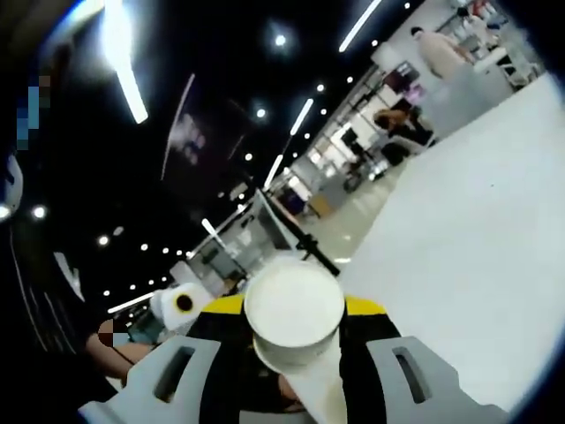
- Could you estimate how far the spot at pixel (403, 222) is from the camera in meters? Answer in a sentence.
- I'd say 0.539m.
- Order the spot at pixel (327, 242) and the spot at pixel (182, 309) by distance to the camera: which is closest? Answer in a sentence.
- The spot at pixel (182, 309) is in front.
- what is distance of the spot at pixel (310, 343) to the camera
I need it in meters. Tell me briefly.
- Depth: 0.072m.
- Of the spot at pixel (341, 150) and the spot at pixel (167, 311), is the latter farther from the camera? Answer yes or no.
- no
